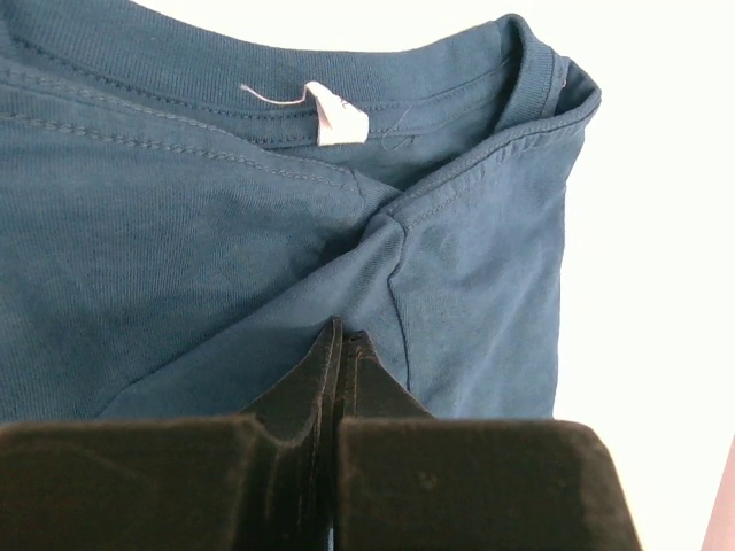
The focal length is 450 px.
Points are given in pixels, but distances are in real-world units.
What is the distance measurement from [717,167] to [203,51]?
12.67 inches

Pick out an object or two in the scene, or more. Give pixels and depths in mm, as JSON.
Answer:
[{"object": "shirt", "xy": [172, 230], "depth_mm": 120}, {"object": "white neck label", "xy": [335, 115], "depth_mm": 139}]

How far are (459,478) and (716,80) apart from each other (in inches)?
13.04

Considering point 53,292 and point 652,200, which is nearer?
point 53,292

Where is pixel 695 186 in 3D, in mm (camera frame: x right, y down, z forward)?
(204, -59, 279)

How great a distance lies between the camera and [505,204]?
185mm

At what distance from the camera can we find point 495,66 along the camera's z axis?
169mm

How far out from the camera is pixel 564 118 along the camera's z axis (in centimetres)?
18.2

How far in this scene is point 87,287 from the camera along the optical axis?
11.5cm

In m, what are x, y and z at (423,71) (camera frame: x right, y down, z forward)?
(0.018, -0.073, 0.157)

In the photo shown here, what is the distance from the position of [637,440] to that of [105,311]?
0.35m

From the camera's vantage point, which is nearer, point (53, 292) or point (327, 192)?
point (53, 292)

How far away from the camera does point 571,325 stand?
23.5 centimetres

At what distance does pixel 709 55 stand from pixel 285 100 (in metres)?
0.26

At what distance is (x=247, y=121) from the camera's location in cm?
12.8

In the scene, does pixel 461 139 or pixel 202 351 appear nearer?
pixel 202 351

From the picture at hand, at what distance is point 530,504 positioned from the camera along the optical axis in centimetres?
3.0

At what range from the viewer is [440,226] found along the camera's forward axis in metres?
0.17
